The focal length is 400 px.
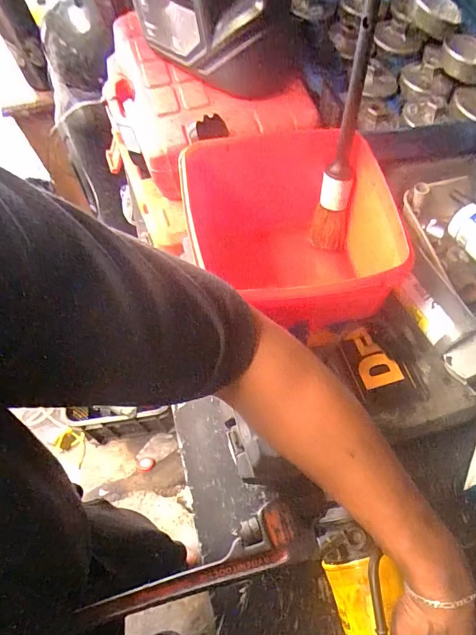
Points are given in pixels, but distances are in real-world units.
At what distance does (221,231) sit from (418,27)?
490 mm

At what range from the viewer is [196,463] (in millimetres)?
480

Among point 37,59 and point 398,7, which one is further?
point 37,59

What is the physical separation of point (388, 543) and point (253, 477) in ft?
0.573

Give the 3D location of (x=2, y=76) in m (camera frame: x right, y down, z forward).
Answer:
(-0.588, -0.581, 1.348)

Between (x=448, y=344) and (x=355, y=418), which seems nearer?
(x=355, y=418)

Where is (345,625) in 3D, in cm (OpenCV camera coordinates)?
(9.6, 28.2, 30.2)

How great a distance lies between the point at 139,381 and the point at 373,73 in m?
0.605

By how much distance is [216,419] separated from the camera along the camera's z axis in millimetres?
516

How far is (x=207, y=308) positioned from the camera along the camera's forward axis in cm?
26.6

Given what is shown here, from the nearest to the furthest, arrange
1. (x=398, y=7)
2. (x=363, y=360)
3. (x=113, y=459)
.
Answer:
1. (x=363, y=360)
2. (x=398, y=7)
3. (x=113, y=459)

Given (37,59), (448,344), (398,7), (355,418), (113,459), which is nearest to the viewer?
(355,418)

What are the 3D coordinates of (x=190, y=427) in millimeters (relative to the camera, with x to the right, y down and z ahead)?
(-59, 147, 509)

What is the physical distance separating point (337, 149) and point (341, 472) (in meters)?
0.332

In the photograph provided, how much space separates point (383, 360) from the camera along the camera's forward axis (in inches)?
17.10

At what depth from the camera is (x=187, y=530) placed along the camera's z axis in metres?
1.245

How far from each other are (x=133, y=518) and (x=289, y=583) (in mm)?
369

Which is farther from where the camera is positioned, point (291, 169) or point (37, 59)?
point (37, 59)

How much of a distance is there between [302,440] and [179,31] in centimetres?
54.0

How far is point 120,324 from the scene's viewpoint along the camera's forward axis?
0.830 ft

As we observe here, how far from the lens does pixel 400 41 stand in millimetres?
760

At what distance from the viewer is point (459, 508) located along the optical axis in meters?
0.401

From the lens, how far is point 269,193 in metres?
0.500
